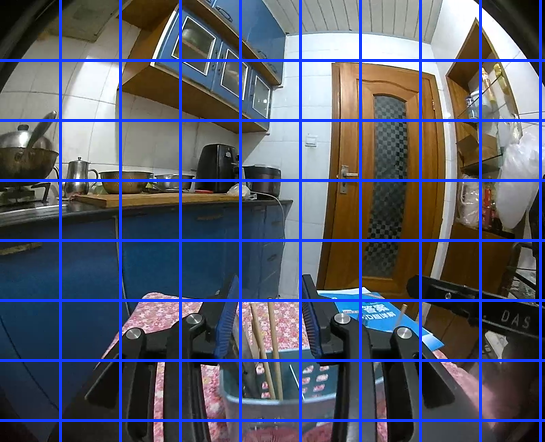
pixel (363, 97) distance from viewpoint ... 1135 mm
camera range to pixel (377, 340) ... 68 mm
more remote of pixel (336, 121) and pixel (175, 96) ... Pixel (336, 121)
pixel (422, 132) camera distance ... 1054 mm
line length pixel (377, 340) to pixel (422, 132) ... 1563 mm
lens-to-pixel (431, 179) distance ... 1092 mm
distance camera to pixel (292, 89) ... 1394 mm
